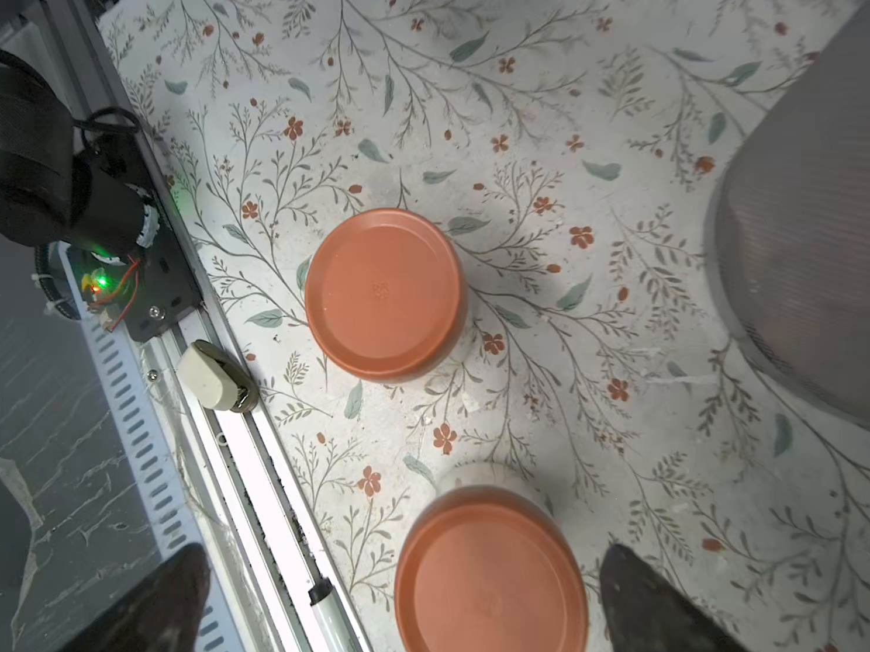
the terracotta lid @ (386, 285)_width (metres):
0.082
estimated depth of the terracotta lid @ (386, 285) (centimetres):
19.5
